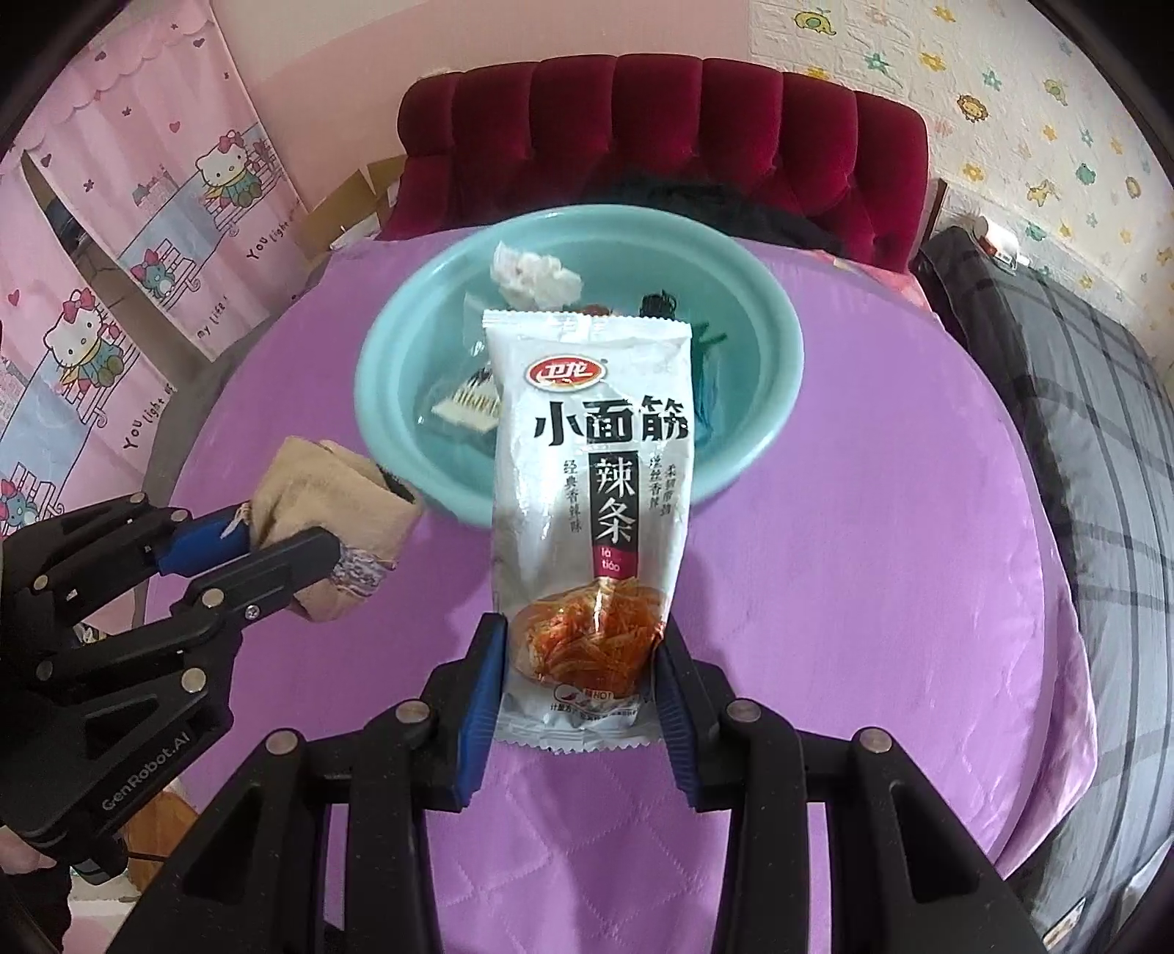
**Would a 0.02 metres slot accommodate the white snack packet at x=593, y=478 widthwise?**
no

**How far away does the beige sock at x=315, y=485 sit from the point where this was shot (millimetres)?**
About 117 millimetres.

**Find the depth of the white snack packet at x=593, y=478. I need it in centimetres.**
Roughly 11.7 centimetres from the viewpoint.

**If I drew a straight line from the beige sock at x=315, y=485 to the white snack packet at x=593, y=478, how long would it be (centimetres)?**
About 8.2 centimetres.

